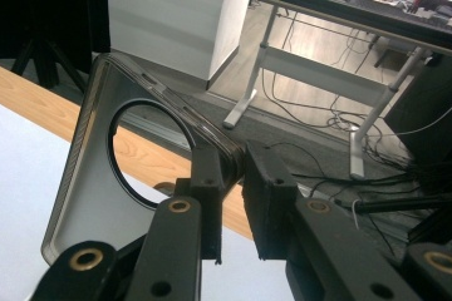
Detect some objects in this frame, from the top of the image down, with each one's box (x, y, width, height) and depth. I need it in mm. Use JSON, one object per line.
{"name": "white cabinet", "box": [109, 0, 140, 80], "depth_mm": 1683}
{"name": "black tripod", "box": [11, 1, 76, 92], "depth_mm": 1459}
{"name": "white desk frame", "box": [223, 5, 203, 174], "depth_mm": 1516}

